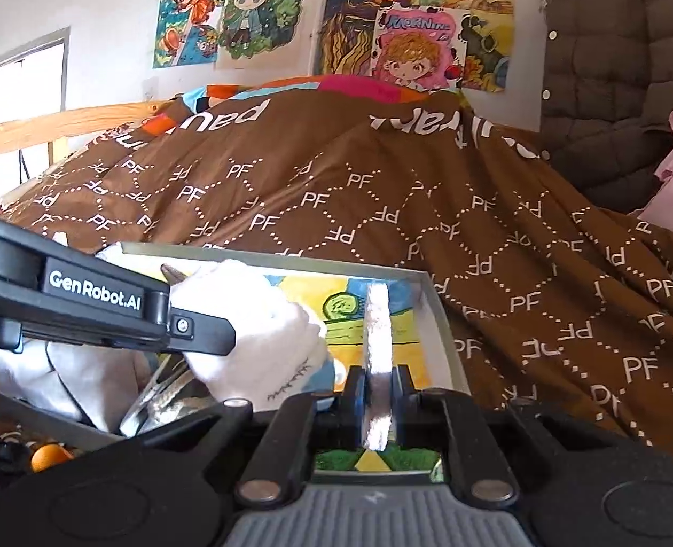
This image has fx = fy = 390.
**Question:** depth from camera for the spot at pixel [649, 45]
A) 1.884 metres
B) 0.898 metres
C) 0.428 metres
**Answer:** C)

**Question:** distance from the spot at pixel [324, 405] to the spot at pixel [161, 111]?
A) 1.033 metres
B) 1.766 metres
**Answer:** A)

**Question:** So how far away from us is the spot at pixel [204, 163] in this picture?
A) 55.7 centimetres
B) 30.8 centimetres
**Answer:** A)

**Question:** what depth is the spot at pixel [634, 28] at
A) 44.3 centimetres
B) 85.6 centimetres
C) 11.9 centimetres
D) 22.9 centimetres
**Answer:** A)

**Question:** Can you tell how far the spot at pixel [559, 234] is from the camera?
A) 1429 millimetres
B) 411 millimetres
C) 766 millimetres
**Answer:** B)

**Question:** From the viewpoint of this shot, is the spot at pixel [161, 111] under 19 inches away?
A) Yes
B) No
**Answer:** B)

